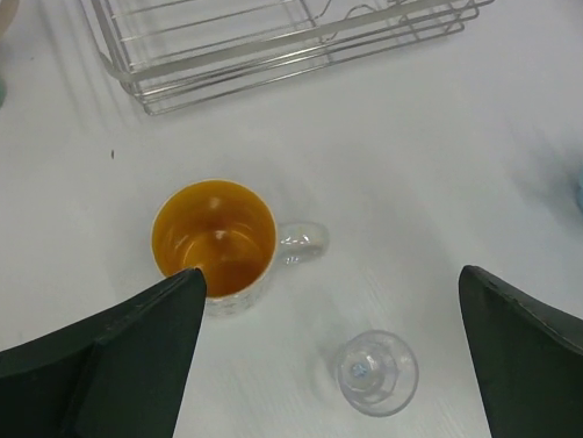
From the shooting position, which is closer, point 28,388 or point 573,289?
point 28,388

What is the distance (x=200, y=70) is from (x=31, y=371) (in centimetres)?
45.5

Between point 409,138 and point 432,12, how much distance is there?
0.179 metres

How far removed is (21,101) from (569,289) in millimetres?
580

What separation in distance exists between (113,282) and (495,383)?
366 mm

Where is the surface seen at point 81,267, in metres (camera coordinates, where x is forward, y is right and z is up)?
(0.414, -0.184, -0.043)

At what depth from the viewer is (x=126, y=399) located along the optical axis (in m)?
0.097

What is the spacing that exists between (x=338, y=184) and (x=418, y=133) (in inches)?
4.38

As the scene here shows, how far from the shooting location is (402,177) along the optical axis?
46.8 centimetres

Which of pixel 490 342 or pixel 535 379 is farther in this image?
pixel 490 342

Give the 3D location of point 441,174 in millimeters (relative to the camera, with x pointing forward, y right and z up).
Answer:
(473, 161, 47)

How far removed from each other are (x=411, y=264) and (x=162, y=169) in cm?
26.0

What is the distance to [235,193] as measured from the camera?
1.114 feet

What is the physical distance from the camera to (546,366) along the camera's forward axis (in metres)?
0.083

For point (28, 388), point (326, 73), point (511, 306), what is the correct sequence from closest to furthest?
point (28, 388)
point (511, 306)
point (326, 73)

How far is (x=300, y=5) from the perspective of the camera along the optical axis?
51.7 centimetres

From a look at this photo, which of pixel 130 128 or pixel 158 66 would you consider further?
pixel 130 128

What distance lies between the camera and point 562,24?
0.555 m

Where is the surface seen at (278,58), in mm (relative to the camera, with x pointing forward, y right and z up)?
(493, -14, 174)

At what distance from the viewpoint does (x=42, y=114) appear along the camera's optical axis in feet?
1.487

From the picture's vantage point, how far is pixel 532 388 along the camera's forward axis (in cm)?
8.9

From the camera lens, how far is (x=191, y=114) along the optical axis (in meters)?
0.467

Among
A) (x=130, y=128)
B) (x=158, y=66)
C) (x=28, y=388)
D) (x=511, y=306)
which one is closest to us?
(x=28, y=388)
